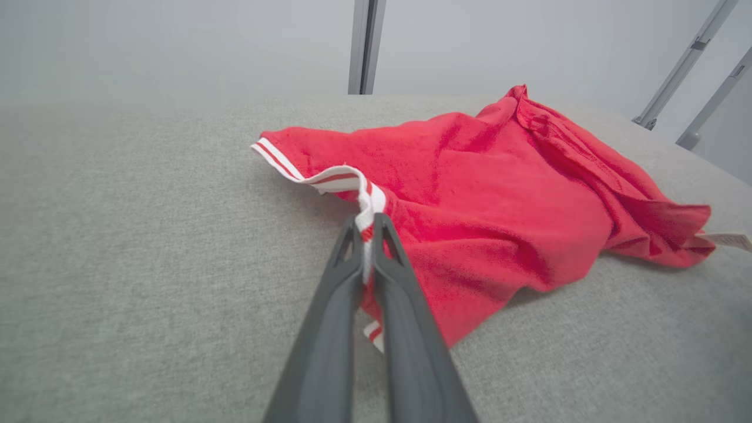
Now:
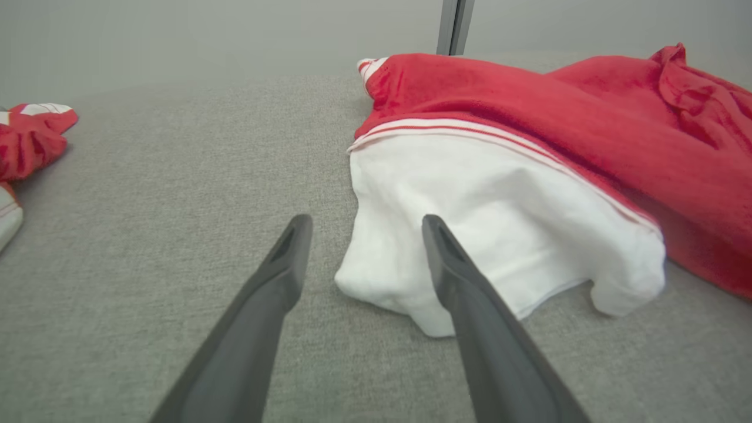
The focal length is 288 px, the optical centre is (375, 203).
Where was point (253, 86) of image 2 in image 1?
[143, 111]
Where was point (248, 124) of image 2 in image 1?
[124, 149]
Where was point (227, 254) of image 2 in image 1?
[71, 267]
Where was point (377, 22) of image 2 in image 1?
[292, 56]
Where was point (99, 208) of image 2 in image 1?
out of view
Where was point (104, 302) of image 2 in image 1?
out of view
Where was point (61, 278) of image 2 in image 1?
out of view
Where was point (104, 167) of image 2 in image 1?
out of view
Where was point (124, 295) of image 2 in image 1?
out of view
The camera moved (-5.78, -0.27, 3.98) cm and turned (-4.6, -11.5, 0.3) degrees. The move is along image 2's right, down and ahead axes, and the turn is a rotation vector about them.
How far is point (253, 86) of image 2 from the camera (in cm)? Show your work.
Match in image 1: (143, 111)
Lens distortion: too large to triangulate
Depth ≈ 28.2 cm
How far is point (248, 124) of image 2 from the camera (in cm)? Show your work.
Match in image 1: (124, 149)
Lens distortion: too large to triangulate
Depth ≈ 21.9 cm
